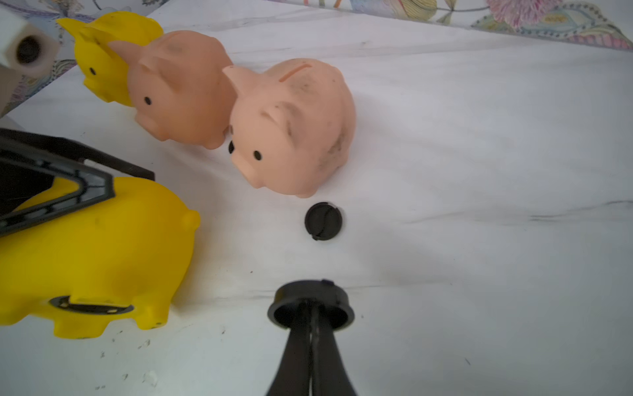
How much is the width of the smudged pink piggy bank located at (293, 116)?
10.0 centimeters

Okay, the smudged pink piggy bank located at (293, 116) versus the yellow piggy bank located at (122, 25): which one's closer to the camera?
the smudged pink piggy bank

Measure the yellow piggy bank located at (122, 25) to the smudged pink piggy bank located at (293, 116), straight line.
28.6 centimeters

